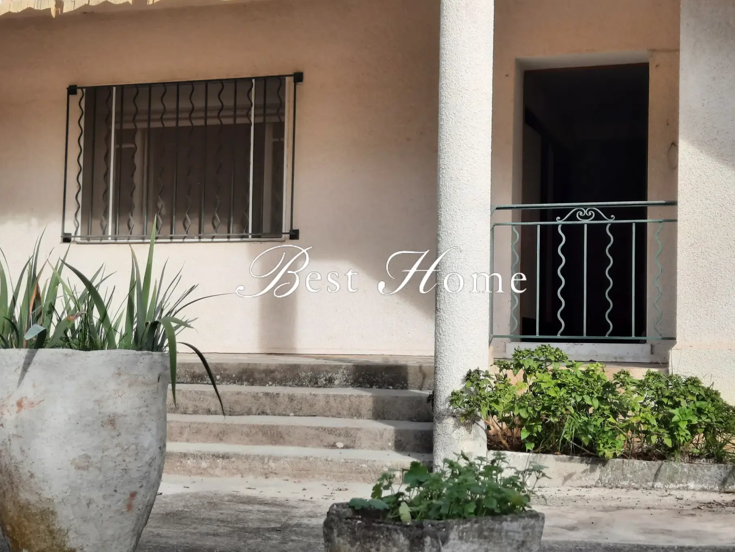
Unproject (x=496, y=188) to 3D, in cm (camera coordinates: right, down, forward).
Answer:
(96, -65, 686)

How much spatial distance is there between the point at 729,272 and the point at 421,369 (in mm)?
1953

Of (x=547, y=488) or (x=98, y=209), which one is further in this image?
(x=98, y=209)

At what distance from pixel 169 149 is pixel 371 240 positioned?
1941 millimetres

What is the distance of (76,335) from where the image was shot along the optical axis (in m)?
3.11

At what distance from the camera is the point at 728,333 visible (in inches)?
209

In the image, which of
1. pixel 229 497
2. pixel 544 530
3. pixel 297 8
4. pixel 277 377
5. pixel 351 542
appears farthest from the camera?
pixel 297 8

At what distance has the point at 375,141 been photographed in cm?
718

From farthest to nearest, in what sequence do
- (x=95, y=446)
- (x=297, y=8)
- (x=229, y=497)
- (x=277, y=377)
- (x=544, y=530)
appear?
(x=297, y=8), (x=277, y=377), (x=229, y=497), (x=544, y=530), (x=95, y=446)

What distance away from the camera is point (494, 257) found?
666 centimetres

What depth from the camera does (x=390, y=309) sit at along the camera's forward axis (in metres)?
7.07

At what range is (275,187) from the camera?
7453 millimetres

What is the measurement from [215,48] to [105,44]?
1.00 meters

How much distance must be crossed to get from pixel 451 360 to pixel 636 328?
4.38 m

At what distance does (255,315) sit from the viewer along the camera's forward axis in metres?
7.28

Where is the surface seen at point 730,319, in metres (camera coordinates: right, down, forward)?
(2.11, 0.25, 5.31)

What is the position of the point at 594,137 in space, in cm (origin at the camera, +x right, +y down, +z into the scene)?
(280, -171, 1128)

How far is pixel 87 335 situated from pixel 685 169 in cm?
379

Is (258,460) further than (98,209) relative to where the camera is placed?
No

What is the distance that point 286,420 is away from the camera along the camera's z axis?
18.3ft

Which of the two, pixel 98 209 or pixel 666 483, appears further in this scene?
pixel 98 209

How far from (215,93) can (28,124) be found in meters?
1.68

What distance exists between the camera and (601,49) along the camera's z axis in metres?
6.65
